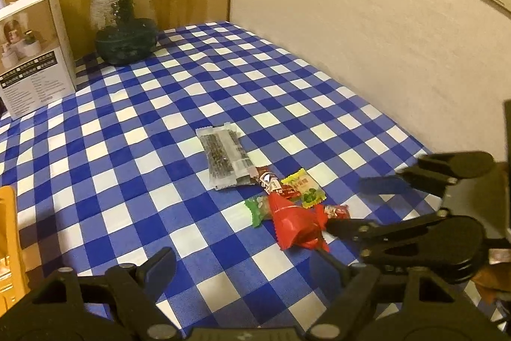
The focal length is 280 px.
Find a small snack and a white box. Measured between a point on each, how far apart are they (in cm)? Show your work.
Small snack: at (258, 204), depth ≈ 26.6 cm
White box: at (23, 40), depth ≈ 27.9 cm
Difference in the image plane ≈ 41.9 cm
Depth difference = 27.9 − 26.6 = 1.3 cm
Straight-line distance = √(difference in the image plane² + depth difference²) = √(41.9² + 1.3²) = 41.9 cm
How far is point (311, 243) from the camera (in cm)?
23.8
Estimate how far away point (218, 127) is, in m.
0.33
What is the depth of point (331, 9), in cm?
39.2
